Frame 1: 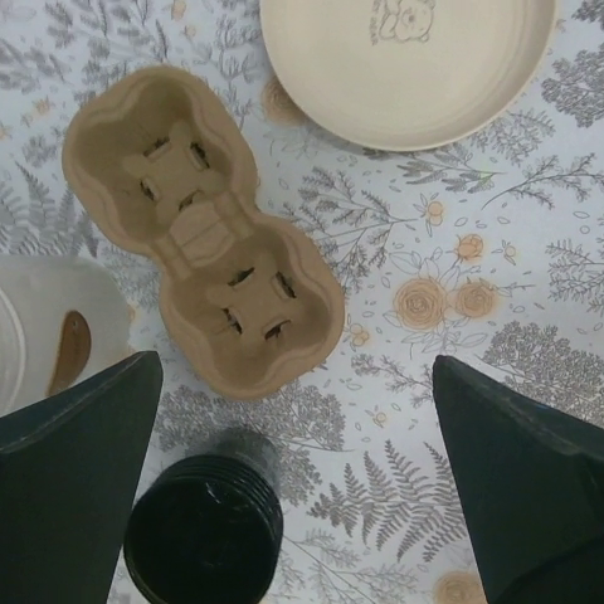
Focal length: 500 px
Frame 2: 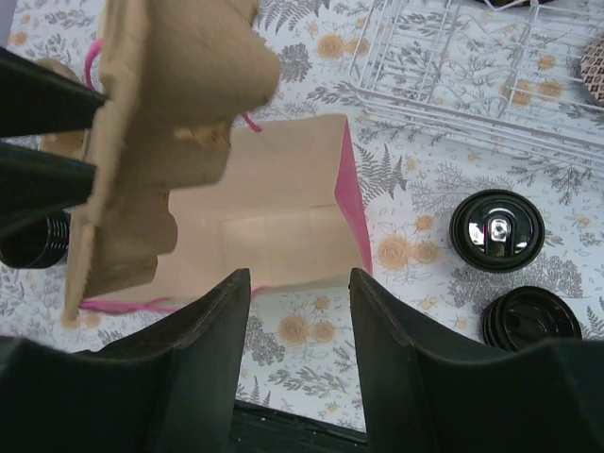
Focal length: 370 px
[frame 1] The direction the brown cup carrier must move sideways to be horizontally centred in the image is right.
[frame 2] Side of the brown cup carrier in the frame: left.
